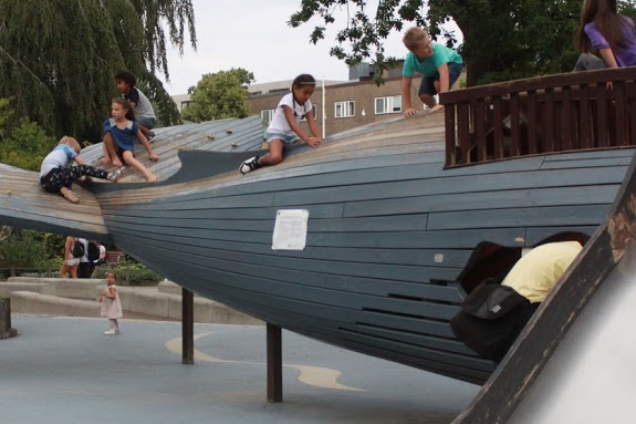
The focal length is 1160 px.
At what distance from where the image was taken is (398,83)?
189 ft

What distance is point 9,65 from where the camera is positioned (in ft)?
106

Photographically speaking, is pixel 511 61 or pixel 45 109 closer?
pixel 511 61

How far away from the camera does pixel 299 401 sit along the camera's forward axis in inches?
434

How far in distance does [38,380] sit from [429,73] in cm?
555

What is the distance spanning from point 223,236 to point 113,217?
2.01 m

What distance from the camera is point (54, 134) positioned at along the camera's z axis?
107 feet

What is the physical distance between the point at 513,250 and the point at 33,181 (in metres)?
6.40

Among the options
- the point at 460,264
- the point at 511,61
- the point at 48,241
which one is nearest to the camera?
the point at 460,264

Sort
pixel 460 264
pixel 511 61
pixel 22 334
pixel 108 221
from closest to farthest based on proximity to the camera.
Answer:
pixel 460 264 < pixel 108 221 < pixel 22 334 < pixel 511 61

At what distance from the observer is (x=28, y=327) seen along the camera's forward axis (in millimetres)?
18349

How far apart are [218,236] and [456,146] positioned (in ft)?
8.83

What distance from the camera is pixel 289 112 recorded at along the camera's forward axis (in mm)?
10118

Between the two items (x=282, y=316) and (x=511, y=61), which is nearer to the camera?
(x=282, y=316)

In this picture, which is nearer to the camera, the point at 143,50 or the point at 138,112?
the point at 138,112

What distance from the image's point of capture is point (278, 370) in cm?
1090

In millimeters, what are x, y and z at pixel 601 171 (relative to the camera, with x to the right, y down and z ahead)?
(1656, -239, 6880)

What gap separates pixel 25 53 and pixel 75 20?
177 cm

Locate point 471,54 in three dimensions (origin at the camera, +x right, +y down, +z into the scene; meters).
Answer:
(2.93, -2.99, 22.33)

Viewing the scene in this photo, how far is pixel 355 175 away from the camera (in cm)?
854

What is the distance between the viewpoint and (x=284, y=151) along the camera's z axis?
10.1m

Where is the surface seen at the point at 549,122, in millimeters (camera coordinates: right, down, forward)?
(1427, -553, 7255)

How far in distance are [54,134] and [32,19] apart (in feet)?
10.8
